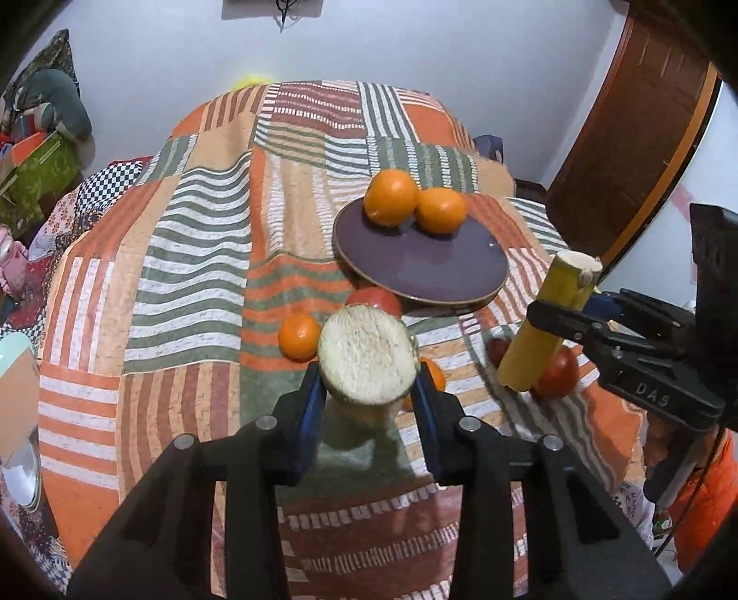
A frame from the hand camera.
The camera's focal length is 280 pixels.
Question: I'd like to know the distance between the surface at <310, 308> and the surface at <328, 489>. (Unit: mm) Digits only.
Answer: 141

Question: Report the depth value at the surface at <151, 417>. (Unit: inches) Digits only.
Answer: 5.6

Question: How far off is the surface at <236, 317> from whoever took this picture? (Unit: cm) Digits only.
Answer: 21.5

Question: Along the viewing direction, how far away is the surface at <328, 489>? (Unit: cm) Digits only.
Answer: 14.2

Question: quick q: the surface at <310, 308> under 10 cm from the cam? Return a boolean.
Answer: False

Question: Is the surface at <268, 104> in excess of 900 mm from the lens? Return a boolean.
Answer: False

